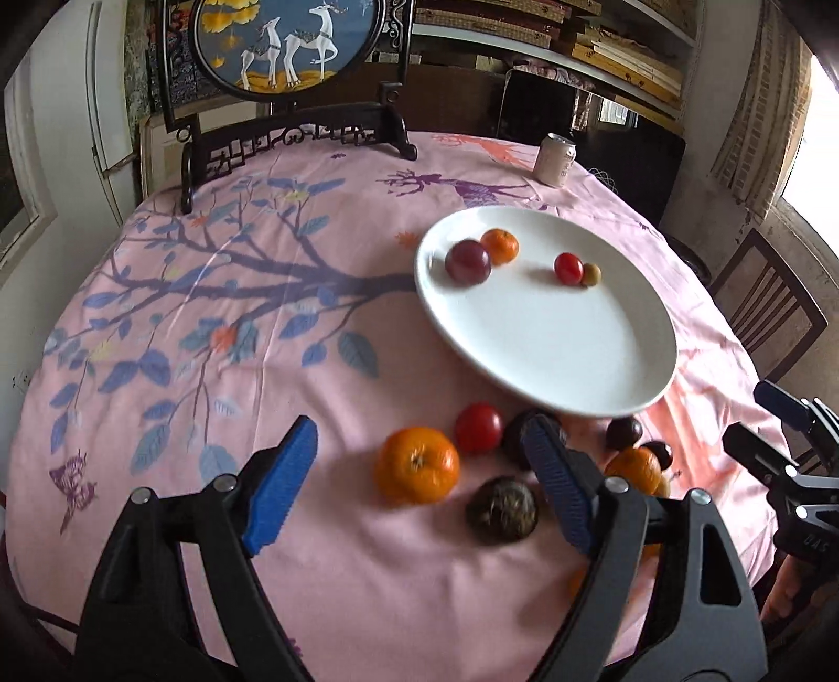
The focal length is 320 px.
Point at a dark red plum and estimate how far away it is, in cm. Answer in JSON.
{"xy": [468, 262], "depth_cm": 25.6}
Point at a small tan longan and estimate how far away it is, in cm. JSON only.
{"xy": [591, 273], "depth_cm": 29.3}
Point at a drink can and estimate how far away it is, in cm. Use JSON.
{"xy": [555, 159], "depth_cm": 46.2}
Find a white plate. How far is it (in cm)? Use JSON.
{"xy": [551, 357], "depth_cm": 24.0}
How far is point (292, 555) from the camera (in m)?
0.136
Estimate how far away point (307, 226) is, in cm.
32.8
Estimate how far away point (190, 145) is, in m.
0.330
